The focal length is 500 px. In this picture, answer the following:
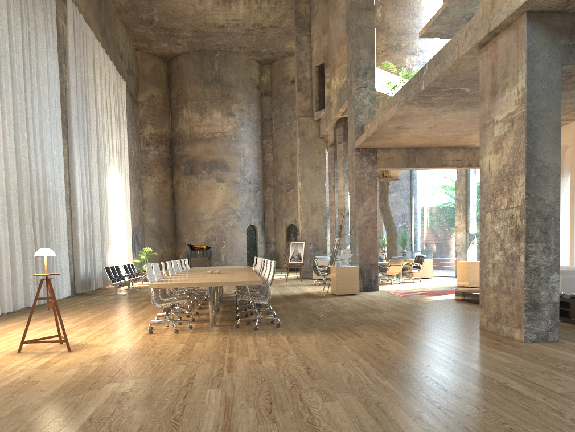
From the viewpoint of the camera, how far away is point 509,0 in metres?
6.20

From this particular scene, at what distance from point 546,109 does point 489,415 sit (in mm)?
4123

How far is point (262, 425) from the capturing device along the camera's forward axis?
3.24 metres

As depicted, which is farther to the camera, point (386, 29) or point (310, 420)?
point (386, 29)

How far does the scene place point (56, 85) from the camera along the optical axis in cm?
1378

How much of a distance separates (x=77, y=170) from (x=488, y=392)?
14.0 meters

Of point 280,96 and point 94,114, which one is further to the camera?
point 280,96

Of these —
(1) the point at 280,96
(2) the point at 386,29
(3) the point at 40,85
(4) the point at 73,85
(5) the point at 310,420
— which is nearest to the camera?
(5) the point at 310,420

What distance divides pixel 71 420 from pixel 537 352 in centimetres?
467

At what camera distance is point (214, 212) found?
26582 mm

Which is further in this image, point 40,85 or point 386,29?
point 386,29

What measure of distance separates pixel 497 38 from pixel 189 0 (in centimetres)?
1798

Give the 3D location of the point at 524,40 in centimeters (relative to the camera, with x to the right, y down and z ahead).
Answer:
(276, -201, 615)

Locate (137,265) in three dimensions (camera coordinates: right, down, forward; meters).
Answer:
(-7.24, 2.38, 24.04)

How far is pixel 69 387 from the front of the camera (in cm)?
433

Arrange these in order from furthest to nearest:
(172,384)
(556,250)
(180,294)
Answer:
(180,294)
(556,250)
(172,384)

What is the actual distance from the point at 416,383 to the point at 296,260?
47.6 feet

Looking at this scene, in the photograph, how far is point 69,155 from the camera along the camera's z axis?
14897 mm

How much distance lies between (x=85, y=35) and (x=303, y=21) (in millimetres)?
8447

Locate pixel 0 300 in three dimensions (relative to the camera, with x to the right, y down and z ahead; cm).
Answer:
(-558, 163, 962)

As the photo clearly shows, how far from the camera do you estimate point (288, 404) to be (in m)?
3.67

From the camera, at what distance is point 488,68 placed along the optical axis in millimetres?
6962

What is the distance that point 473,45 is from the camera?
7.08m
